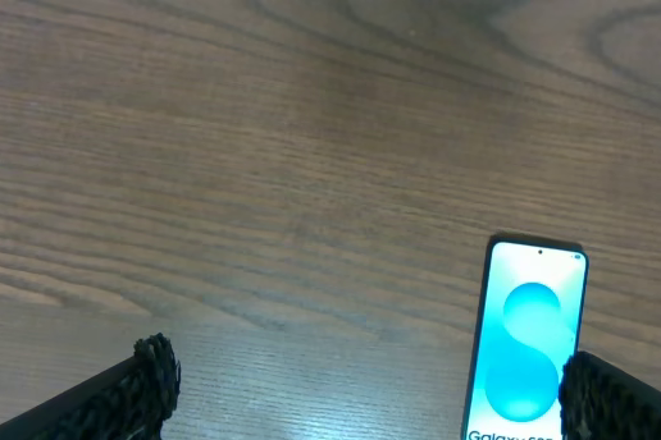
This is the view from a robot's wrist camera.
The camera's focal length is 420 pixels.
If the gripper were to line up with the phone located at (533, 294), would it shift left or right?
Looks like right.
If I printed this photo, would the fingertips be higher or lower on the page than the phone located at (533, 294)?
The fingertips are lower in the photo.
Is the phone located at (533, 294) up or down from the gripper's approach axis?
It's down in the gripper's frame.
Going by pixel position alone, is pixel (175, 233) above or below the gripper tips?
In the shot, pixel (175, 233) is above the gripper tips.
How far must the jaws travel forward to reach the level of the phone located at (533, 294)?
18.2cm more.
